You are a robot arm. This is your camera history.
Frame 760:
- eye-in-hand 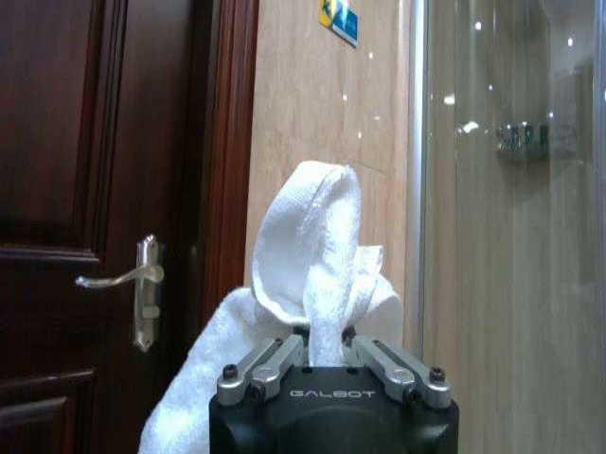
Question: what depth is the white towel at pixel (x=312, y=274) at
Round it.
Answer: The depth is 18 cm.

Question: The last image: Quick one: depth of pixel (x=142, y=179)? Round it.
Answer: Maybe 55 cm.

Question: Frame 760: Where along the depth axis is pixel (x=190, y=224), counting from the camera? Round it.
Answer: Looks like 54 cm.

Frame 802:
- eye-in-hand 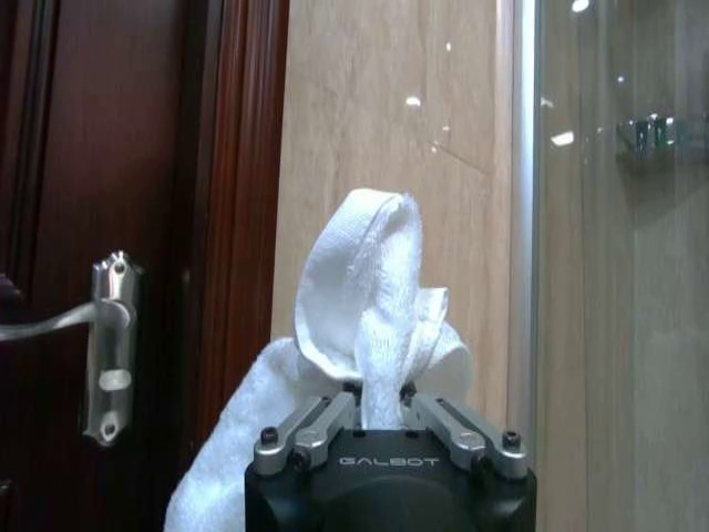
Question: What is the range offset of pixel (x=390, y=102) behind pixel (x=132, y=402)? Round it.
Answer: About 13 cm.

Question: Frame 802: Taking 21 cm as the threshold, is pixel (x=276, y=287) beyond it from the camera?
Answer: Yep.

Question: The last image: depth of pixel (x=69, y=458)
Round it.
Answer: Close to 37 cm.

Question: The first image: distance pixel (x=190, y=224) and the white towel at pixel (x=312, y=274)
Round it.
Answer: About 42 cm.

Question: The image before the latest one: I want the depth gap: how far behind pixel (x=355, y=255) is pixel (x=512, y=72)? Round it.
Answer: Around 54 cm, I think.

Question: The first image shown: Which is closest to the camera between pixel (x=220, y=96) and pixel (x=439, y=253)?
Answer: Pixel (x=220, y=96), it seems.

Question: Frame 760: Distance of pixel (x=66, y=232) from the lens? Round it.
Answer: Its depth is about 49 cm.

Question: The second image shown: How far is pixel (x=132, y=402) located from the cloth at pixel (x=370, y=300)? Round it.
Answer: Around 35 cm, point to point.

